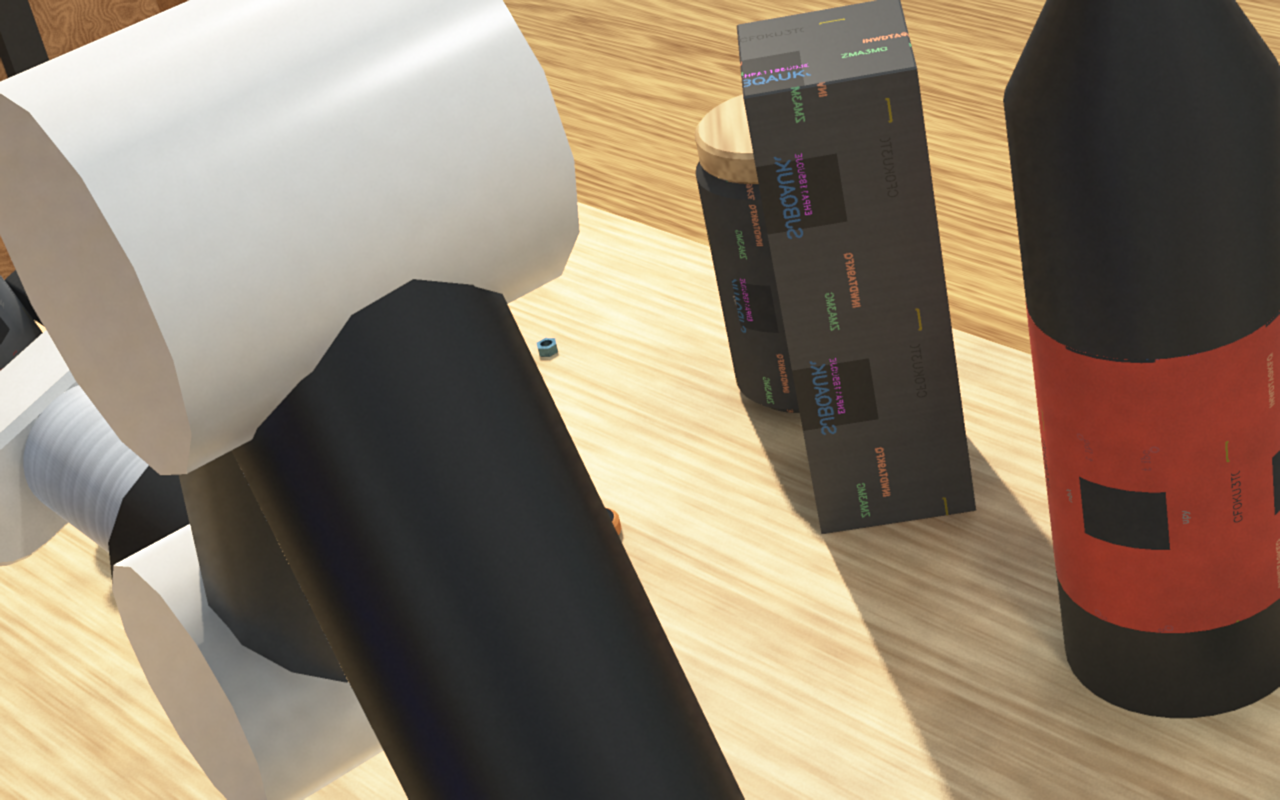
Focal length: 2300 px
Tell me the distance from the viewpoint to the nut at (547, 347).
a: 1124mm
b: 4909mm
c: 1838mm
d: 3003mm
a
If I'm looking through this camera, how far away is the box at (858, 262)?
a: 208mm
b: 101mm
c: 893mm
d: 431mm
c
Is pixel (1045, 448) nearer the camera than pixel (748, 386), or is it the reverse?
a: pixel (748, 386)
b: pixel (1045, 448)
b
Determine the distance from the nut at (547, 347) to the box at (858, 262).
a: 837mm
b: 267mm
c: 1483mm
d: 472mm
b
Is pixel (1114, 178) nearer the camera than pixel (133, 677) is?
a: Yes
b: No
a
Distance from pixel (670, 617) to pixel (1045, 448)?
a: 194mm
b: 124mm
a
